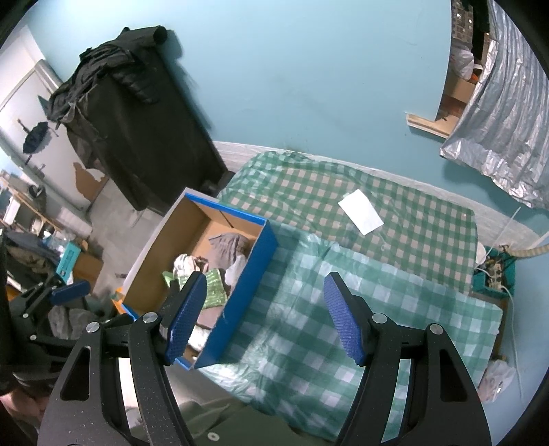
Operator: What's the length of the vector from the spot at pixel (395, 107) to the green checked cover at (309, 309) in cm?
Robot: 67.3
Operator: farther from camera: the green checked cover at (309, 309) or the spot at pixel (107, 304)?
Robot: spot at pixel (107, 304)
Operator: In this picture, how far from the camera is the spot at pixel (303, 122) in cm?
Robot: 80.9
Operator: Judging from the image, how far is the spot at pixel (96, 177) from the spot at pixel (278, 233) in cm?
Robot: 286.0
Operator: From the camera, how far is the spot at pixel (278, 233) in cm?
Robot: 48.2
Operator: Check if the spot at pixel (395, 107) is closer to camera than the spot at pixel (96, 177). Yes or no?
Robot: Yes
